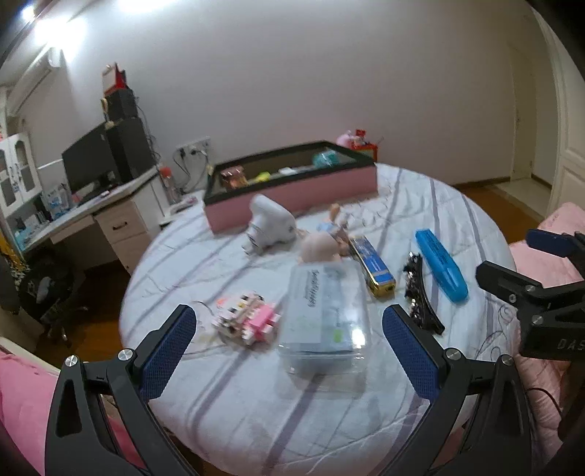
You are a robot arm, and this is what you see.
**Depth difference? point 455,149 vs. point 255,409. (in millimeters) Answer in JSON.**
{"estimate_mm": 1450}

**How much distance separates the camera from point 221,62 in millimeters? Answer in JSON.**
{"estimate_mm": 1039}

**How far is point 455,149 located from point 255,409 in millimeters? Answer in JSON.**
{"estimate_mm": 2376}

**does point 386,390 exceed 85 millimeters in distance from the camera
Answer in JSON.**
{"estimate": true}

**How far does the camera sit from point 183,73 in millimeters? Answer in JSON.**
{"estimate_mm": 1023}

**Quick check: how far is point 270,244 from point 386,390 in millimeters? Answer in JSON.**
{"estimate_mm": 202}

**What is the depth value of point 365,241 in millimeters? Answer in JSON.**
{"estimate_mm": 229}

